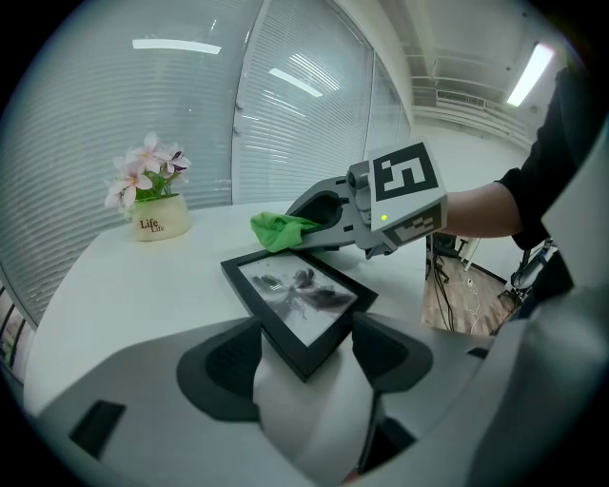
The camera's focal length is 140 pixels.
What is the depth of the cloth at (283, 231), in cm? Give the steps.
True span ≈ 4.6 cm
Opposite edges: (281, 250), (285, 215)
Span in pixels = sqrt((285 - 281)^2 + (250 - 215)^2) = 35 px
Depth = focal length * true span / span in pixels = 140 * 4.6 / 35 = 18.4 cm
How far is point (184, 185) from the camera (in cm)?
37.8
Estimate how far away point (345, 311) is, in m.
0.122
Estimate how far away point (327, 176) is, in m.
0.829
